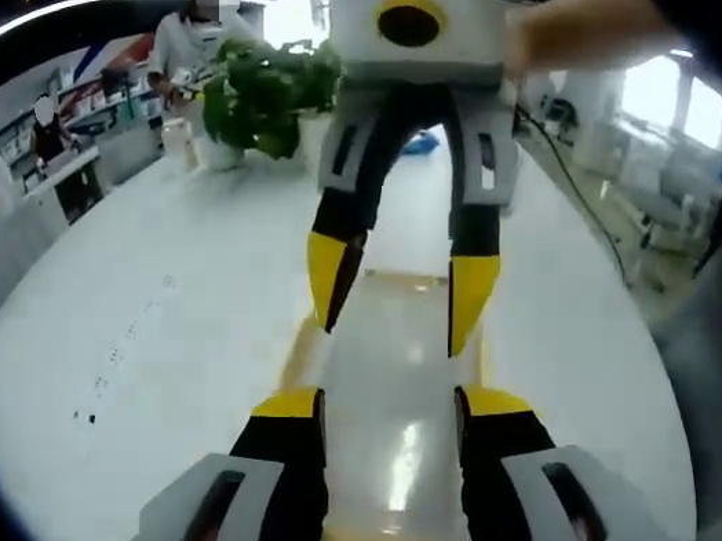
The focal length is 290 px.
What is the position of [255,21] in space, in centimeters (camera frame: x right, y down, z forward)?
(-206.7, -438.3, 355.2)

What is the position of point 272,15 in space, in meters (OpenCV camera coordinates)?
(-1.716, -4.356, 3.455)

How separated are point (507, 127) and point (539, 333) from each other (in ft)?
0.708

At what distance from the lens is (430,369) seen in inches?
9.10

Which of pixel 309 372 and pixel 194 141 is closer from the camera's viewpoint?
pixel 309 372

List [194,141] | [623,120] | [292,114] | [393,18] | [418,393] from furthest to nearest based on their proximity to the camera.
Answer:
[623,120], [194,141], [292,114], [418,393], [393,18]

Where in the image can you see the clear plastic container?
(397, 459)

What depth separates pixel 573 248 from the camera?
34.4 cm

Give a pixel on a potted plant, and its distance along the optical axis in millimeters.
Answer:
[263,92], 406 millimeters

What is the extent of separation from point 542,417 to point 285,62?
0.606m

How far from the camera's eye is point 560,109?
2.698 metres

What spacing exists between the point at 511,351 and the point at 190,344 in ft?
1.017

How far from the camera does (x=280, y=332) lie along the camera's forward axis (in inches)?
10.53

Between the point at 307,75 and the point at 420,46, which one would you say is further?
the point at 307,75

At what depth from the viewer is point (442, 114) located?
0.134 m

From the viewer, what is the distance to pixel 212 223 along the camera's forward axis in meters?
0.428

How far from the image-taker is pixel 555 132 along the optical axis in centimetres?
291.3

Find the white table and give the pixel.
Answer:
(146, 335)

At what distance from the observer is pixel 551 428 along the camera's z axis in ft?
0.564

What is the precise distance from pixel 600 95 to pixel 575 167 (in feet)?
3.381
